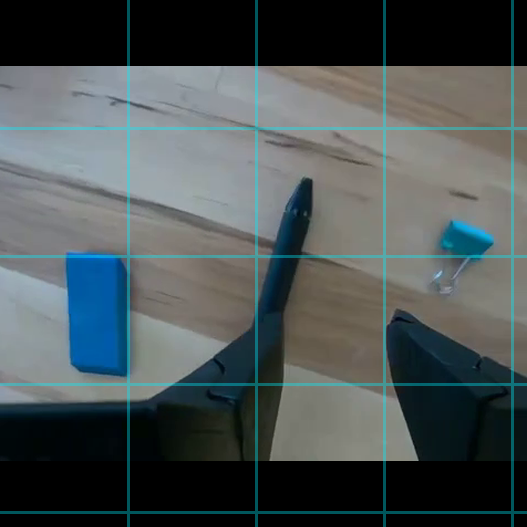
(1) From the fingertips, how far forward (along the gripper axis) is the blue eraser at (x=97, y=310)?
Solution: ~1.0 inches
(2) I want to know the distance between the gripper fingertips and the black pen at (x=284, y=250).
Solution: ~1.4 inches
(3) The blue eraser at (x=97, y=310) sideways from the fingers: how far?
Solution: 3.5 inches to the left
